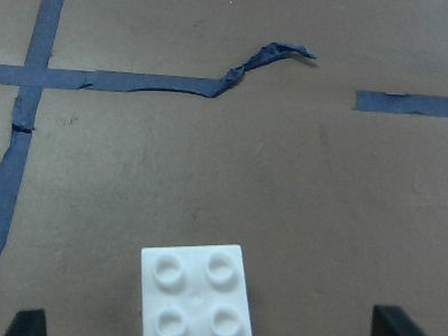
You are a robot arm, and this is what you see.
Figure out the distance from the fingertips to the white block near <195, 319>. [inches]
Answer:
0.3 in
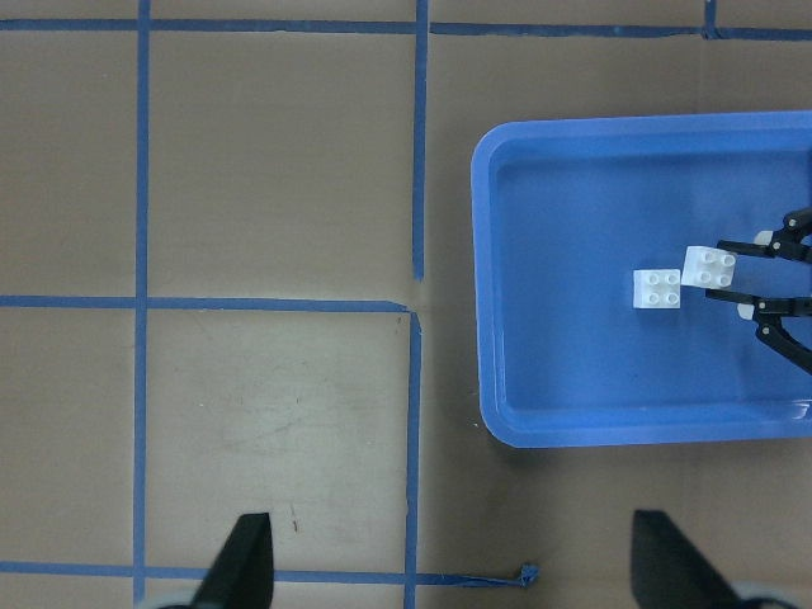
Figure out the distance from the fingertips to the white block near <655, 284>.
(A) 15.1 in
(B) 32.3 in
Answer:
(A)
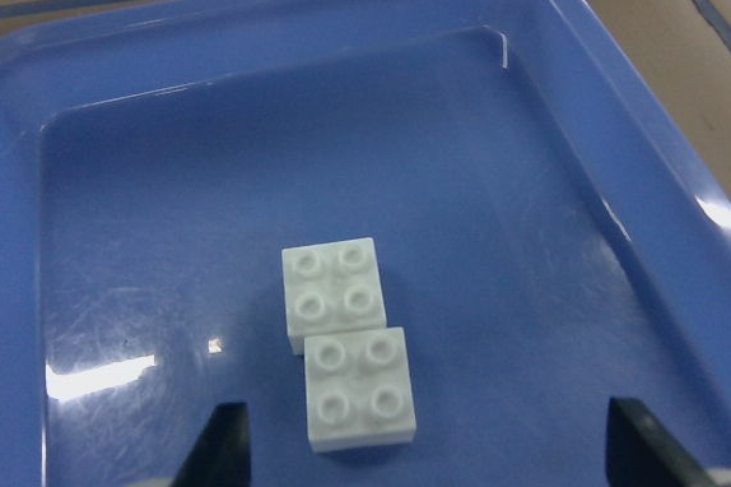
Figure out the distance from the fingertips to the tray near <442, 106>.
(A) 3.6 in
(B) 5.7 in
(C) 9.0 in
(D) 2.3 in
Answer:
(B)
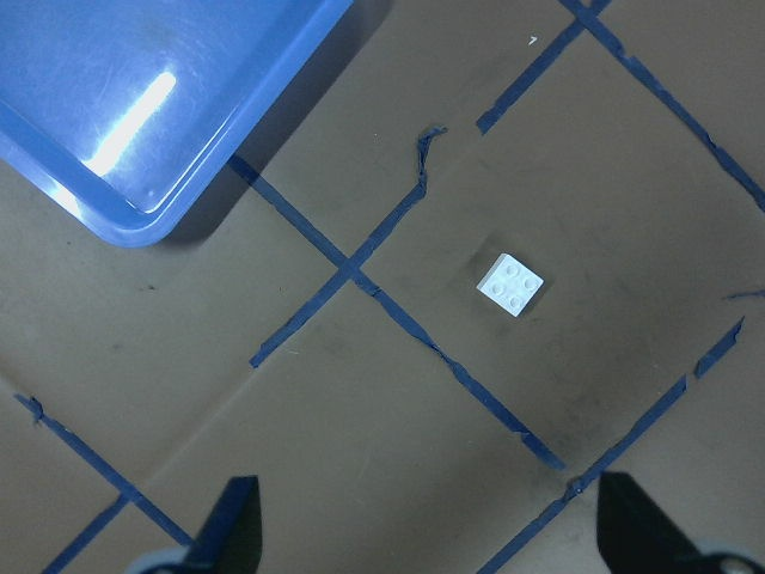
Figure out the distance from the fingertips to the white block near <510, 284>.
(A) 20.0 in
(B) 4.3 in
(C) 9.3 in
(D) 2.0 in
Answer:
(C)
